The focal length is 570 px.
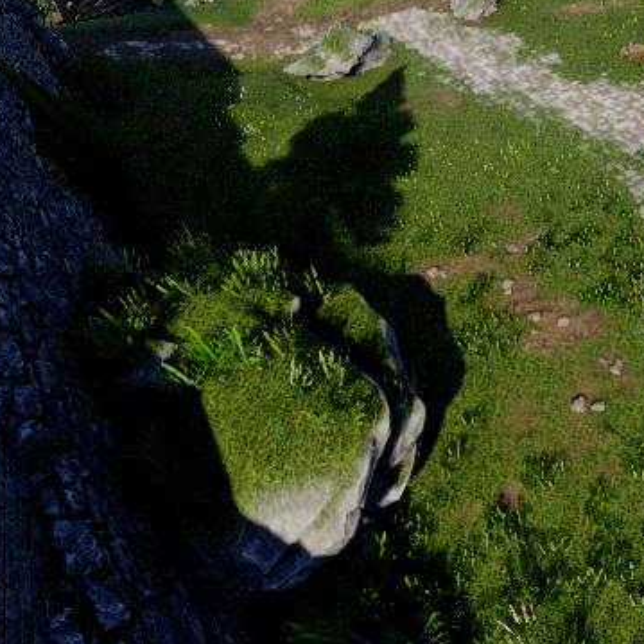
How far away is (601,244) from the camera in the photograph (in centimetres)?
1353

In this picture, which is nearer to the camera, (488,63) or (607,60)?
(607,60)

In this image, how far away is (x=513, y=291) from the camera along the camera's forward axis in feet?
43.6

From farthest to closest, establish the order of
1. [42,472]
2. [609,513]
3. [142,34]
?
[142,34] → [609,513] → [42,472]

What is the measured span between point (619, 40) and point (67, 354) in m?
20.9

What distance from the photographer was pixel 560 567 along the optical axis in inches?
329

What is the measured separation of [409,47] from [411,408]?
2056 cm

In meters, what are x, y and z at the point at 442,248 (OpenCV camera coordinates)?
(3.24, -1.83, 15.24)

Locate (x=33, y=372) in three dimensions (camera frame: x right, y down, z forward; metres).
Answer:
(-3.73, 0.76, 8.26)

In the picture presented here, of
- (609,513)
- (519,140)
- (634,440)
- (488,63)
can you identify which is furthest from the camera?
(488,63)

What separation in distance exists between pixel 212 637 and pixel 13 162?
34.3 feet

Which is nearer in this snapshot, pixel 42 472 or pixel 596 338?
pixel 42 472

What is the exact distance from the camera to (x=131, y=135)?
2092cm

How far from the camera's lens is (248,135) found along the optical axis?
61.9 ft

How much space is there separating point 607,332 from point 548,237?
11.8 feet

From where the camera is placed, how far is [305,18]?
30.5m

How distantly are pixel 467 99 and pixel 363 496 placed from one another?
1702 centimetres

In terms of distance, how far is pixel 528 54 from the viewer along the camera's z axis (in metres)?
21.8

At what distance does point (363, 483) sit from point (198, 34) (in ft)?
91.8

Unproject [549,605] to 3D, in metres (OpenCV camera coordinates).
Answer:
(3.56, 4.43, 7.98)

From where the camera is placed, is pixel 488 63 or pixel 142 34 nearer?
pixel 488 63

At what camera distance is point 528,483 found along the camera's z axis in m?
9.62

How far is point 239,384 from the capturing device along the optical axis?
8550mm
